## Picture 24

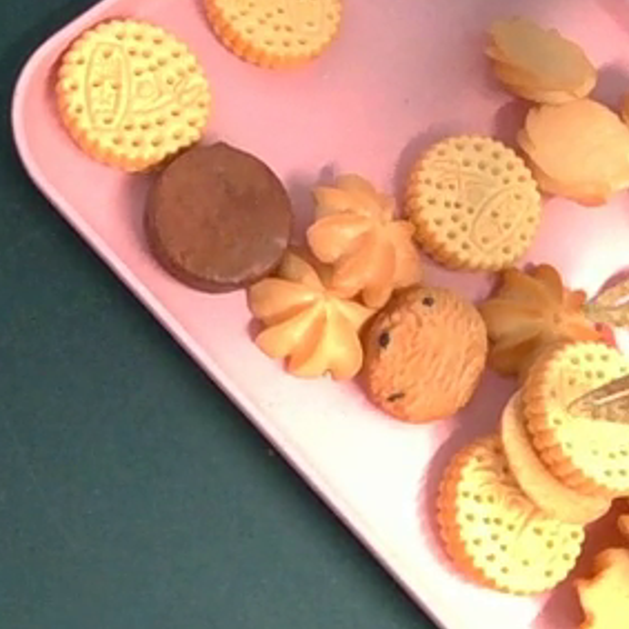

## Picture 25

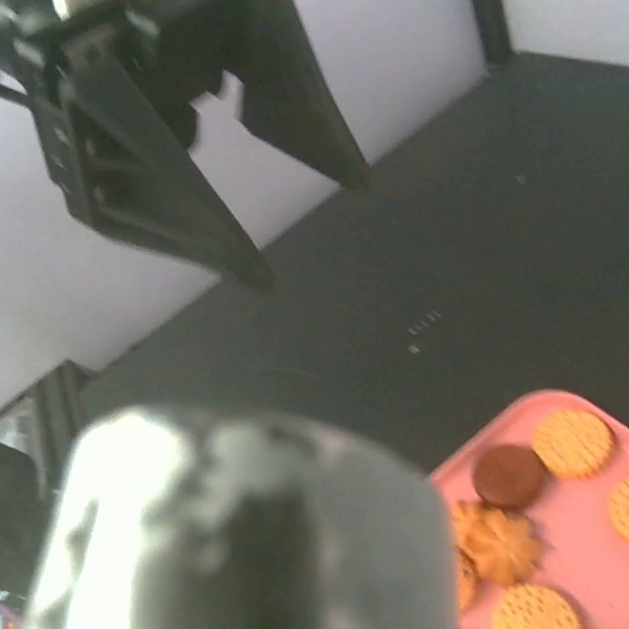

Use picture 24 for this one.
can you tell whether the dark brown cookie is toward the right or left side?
left
